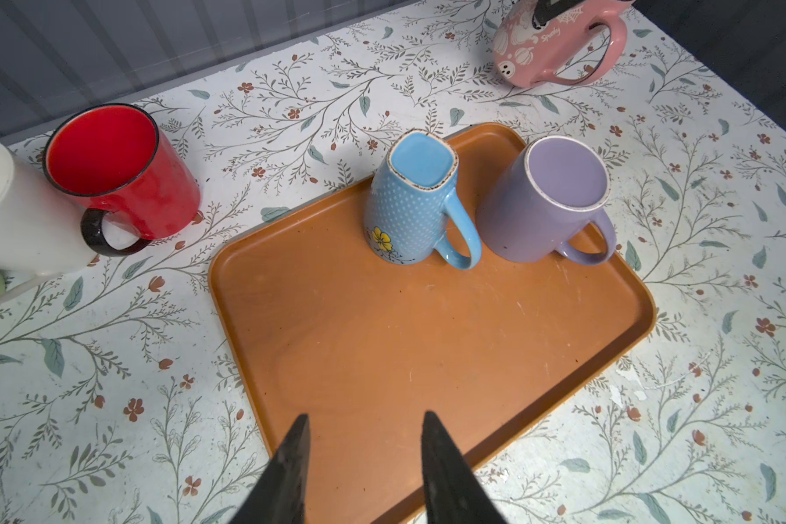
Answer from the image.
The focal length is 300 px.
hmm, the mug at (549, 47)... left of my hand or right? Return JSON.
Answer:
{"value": "right"}
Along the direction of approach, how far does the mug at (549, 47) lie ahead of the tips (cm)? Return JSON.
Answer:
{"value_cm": 31.0}
